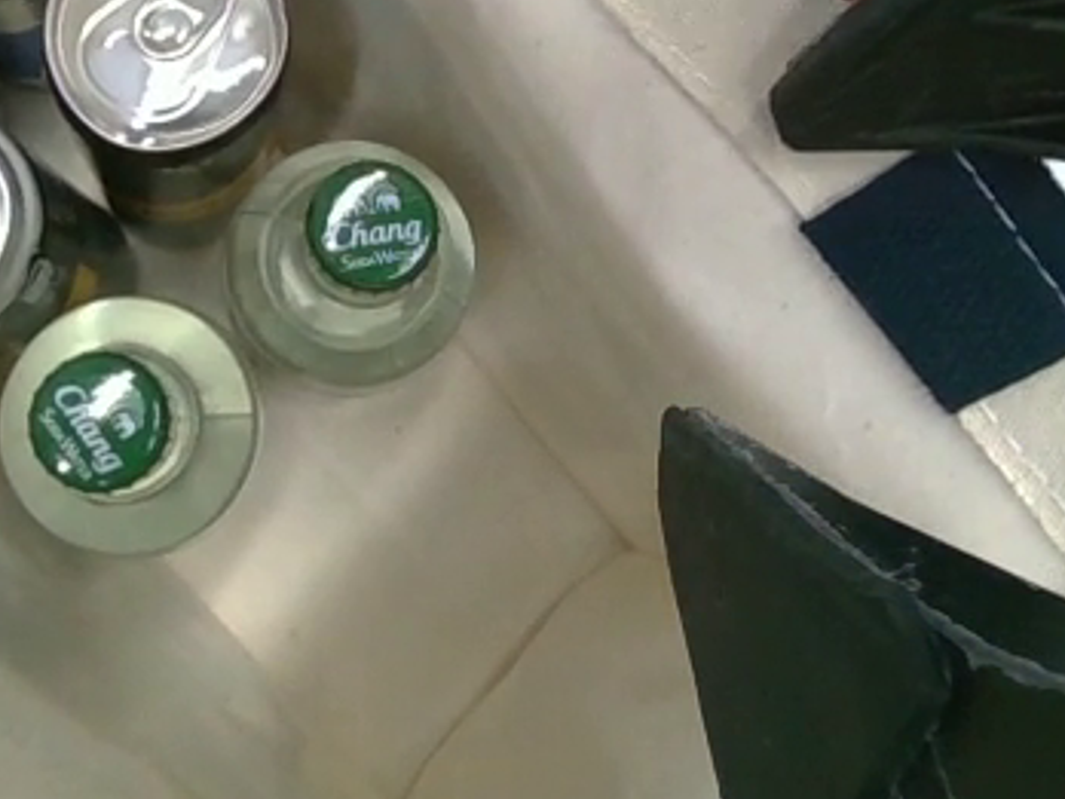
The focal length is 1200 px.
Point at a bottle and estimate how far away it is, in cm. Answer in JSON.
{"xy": [353, 237], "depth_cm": 24.1}
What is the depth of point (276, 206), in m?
0.27
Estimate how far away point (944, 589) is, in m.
0.09
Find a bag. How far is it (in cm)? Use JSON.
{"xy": [387, 717], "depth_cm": 38.1}
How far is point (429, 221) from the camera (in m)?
0.24
